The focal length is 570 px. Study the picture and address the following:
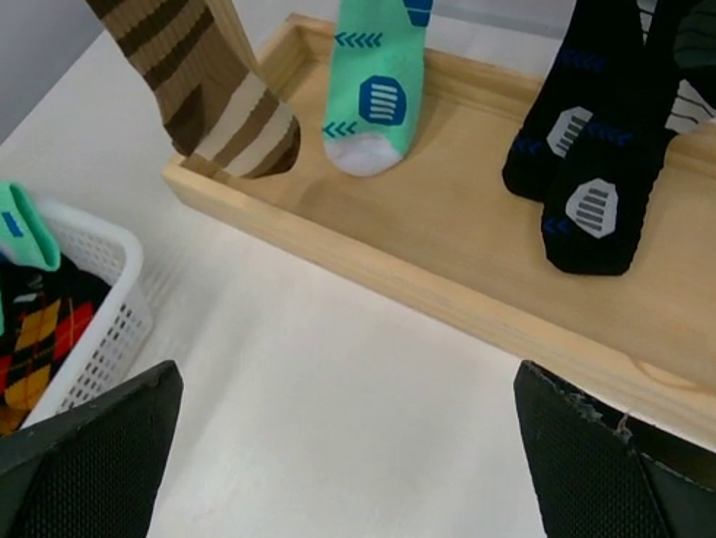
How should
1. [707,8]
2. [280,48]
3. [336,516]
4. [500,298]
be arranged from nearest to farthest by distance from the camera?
[707,8], [336,516], [500,298], [280,48]

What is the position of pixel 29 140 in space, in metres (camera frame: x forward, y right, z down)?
(0.691, -0.395, -0.154)

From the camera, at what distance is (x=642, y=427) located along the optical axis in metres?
0.099

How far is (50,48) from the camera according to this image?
790mm

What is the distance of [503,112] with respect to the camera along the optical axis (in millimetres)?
561

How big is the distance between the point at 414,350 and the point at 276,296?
13.7cm

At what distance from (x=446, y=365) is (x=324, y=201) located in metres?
0.203

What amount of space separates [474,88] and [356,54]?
120 millimetres

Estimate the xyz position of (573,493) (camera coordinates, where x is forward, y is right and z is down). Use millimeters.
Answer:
(108, 42, 43)

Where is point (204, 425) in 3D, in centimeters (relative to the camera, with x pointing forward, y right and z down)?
(47.1, -12.8, 13.0)

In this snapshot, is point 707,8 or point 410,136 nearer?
point 707,8

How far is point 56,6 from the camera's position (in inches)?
30.58

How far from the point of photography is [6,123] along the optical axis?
30.26 inches

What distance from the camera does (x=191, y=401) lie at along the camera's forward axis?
0.484 metres

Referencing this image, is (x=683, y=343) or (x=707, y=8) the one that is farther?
(x=683, y=343)

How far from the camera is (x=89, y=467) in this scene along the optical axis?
3.76 inches

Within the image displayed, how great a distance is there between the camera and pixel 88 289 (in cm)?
50.7

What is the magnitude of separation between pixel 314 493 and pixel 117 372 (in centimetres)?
20.1

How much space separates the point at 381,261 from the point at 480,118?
208 millimetres

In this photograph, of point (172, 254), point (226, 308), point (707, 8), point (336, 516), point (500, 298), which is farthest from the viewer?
point (172, 254)

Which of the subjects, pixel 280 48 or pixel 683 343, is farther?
pixel 280 48

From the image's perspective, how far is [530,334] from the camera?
1.333 ft

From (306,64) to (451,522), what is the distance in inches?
19.56
